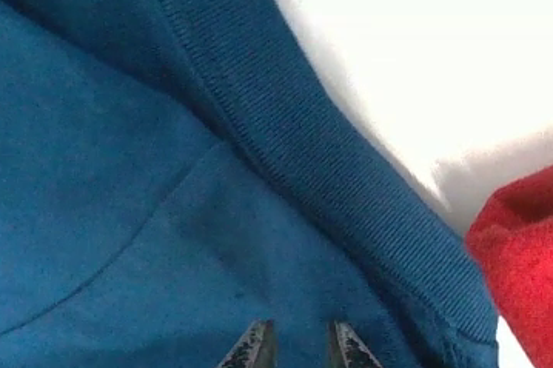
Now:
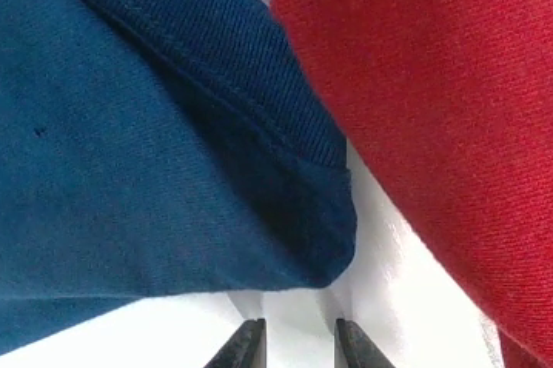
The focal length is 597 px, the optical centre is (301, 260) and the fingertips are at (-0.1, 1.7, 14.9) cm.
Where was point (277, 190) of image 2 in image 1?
[438, 354]
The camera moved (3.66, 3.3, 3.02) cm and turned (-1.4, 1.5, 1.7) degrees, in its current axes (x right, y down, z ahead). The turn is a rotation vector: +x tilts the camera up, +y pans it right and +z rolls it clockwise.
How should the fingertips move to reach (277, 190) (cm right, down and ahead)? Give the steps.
In image 1: (438, 354)
Lens distortion: small
Without the rotation = (438, 354) rotated by (1.4, -1.5, -1.7) degrees = (424, 335)
Parallax in x = 424 - 277 = 147 px
Pixels from centre = 424 - 301 = 123 px
Depth = (focal length × move right - pixels from centre × move ahead) / parallax = (597 × 3.66 - 123 × 3.02) / 147 = (2185.02 - 371.46) / 147 = 1813.56 / 147 = 12.3 cm
Right of the camera = (x - centre x) × depth / focal length = (277 - 301) × 12.3 / 597 = -0.5 cm
Down from the camera = (y - centre y) × depth / focal length = (190 - 260) × 12.3 / 597 = -1.4 cm
From the fingertips = (right, down, depth) - fingertips = (-0.5, -1.4, 12.3) - (-0.1, 1.7, 14.9) = (-0.4, -3.1, -2.6) cm
Between the fingers? no
